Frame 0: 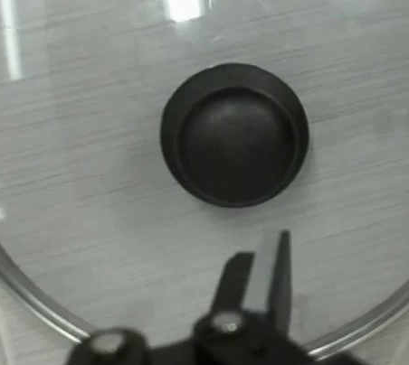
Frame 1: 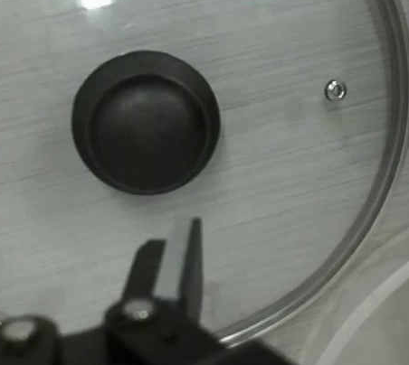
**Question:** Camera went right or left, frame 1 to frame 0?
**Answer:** Left.

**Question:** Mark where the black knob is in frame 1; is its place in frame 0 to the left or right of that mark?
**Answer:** Right.

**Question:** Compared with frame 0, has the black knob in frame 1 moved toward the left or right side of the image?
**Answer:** Left.

